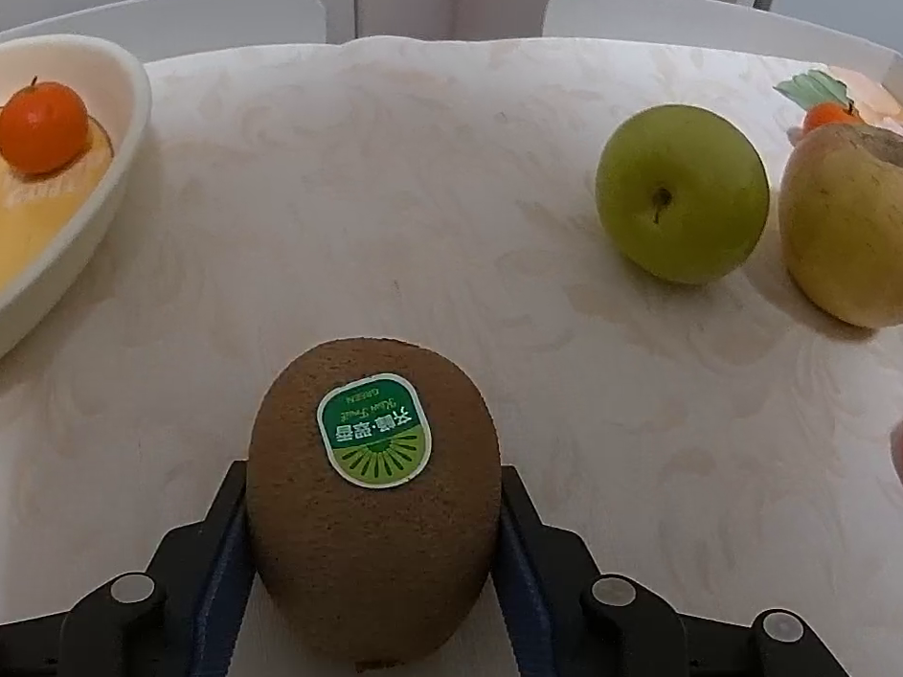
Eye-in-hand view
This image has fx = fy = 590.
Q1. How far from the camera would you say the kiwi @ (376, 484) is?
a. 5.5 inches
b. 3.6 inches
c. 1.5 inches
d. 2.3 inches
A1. b. 3.6 inches

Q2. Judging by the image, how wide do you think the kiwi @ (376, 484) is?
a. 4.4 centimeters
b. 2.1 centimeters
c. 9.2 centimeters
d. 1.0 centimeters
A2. a. 4.4 centimeters

